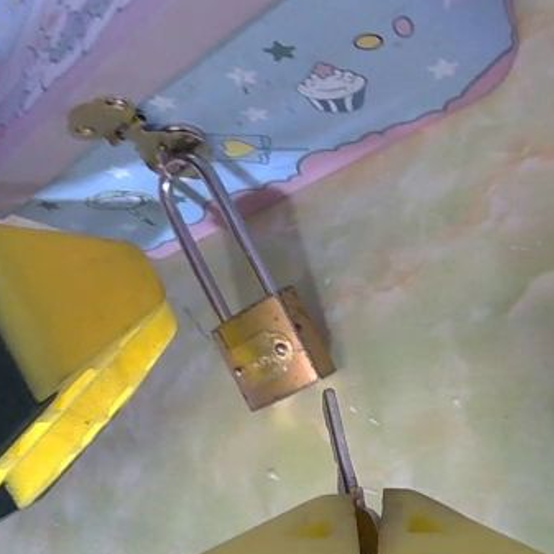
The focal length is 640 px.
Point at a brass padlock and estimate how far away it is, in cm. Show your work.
Location: (272, 346)
Edge pixels: (175, 153), (295, 392)
Apparent size = √((295 − 175)² + (392 − 153)²) = 267 px
Physical size ≈ 7.3 cm
Distance from the camera = focal length × physical size ÷ apparent size = 640 × 7.3 ÷ 267 = 17.5 cm
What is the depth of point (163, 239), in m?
0.244
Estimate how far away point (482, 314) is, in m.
0.146
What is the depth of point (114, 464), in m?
0.242
